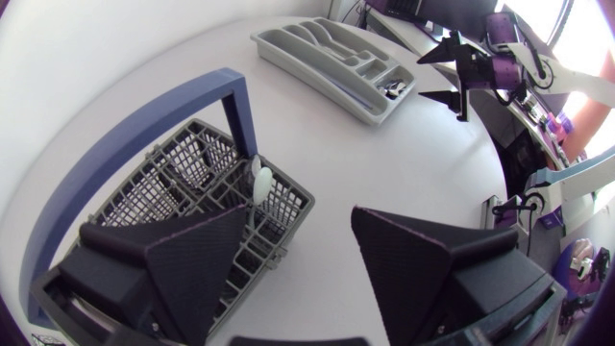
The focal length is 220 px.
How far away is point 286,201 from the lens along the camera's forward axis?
0.564ft

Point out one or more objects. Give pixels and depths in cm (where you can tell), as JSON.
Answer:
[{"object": "grey cutlery basket", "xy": [163, 187]}, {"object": "white utensil", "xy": [259, 181], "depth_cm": 15.0}, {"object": "blue handle", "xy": [144, 125], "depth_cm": 7.4}]

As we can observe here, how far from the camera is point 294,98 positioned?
42.1cm

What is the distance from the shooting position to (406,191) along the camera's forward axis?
1.090 ft

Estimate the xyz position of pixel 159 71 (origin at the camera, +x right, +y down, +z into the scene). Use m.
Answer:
(-0.345, -0.211, 0.429)

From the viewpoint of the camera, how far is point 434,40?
921 mm

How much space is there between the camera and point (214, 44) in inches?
20.49

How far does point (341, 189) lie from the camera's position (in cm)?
31.9

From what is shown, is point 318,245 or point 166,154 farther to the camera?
point 318,245

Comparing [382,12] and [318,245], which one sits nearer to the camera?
[318,245]

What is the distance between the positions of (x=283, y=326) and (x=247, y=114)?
23.7 centimetres

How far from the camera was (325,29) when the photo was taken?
0.595m

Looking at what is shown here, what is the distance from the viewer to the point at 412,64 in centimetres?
62.7

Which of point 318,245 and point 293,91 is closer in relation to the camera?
point 318,245

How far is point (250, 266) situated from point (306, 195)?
0.071 meters

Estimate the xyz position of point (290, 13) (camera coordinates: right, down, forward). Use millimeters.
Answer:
(-37, -689, 890)

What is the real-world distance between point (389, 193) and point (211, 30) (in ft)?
2.234

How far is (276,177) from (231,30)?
24.20 inches
